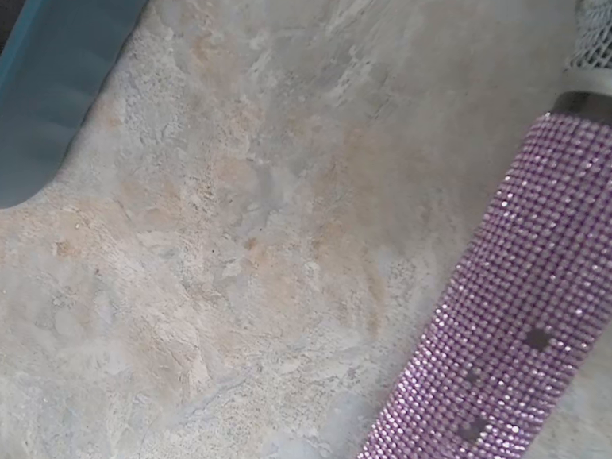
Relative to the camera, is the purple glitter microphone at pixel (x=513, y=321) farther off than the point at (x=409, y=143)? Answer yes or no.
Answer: No.
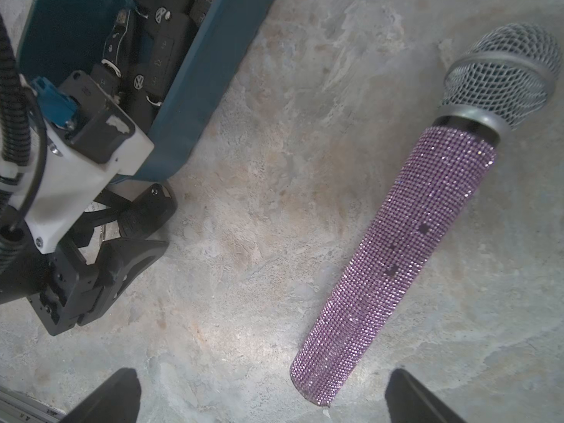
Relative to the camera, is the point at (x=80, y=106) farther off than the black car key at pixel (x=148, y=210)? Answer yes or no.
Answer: No.
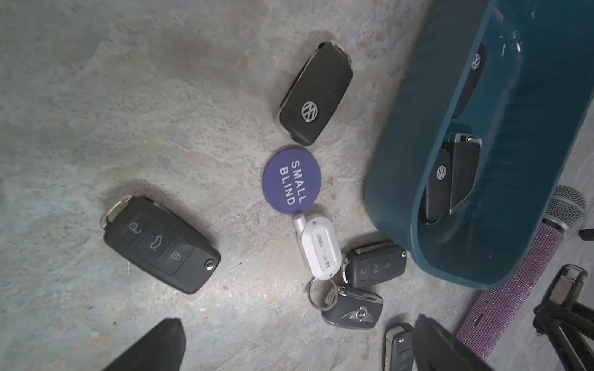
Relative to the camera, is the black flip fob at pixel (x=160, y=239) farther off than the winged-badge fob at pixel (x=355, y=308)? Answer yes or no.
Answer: No.
